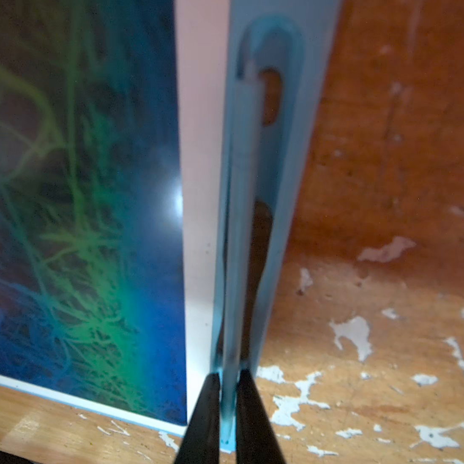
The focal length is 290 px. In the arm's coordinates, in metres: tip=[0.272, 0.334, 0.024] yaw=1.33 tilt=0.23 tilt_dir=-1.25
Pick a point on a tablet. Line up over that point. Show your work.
Tablet: pixel (7, 177)
Spot straight below the gripper: (237, 367)
Error right in the picture ~ -0.058 m
Error up in the picture ~ 0.065 m
Picture right, in the arm's axes = (cos(yaw), sin(yaw)) = (cos(1.33), sin(1.33)) = (0.238, 0.971)
Picture up, in the arm's axes = (-sin(yaw), cos(yaw)) = (-0.971, 0.238)
Move = error right * picture right + error up * picture up = -0.058 * (0.238, 0.971) + 0.065 * (-0.971, 0.238) = (-0.077, -0.041) m
New position = tip + move = (0.272, 0.334) + (-0.077, -0.041) = (0.195, 0.293) m
Length of the move = sqrt((-0.077)**2 + (-0.041)**2) = 0.087 m
Lined up before the move (within 0.02 m)? 0.087 >= 0.02, so no
